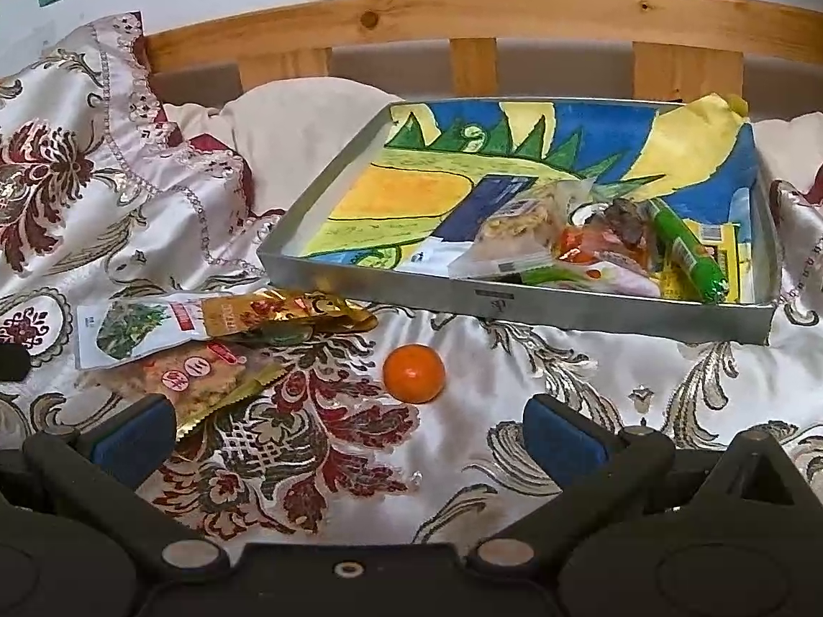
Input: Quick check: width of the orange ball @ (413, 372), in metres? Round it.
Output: Approx. 0.03 metres.
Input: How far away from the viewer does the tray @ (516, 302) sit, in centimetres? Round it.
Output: Approx. 30 centimetres.
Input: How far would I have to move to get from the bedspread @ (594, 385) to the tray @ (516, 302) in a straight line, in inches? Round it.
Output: Approx. 3 inches.
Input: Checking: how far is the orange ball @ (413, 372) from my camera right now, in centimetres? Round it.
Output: Approx. 28 centimetres.
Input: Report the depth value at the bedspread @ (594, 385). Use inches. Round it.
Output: Approx. 10 inches.
